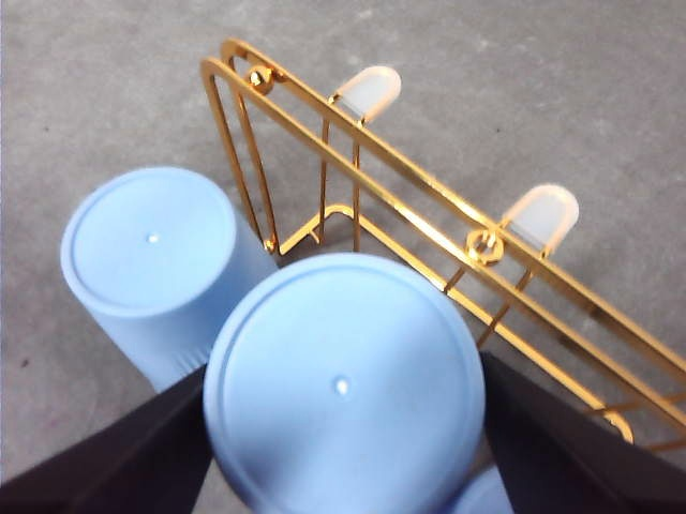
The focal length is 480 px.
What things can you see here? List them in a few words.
Blue cups, a gold wire rack, dark gripper fingers, a grey surface
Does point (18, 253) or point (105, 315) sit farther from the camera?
point (18, 253)
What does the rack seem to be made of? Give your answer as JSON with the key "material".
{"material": "metal"}
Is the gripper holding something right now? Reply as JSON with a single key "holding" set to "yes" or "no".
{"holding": "yes"}
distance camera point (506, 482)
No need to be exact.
10 centimetres
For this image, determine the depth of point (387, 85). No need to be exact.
19 centimetres
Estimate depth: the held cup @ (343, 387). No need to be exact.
10 centimetres
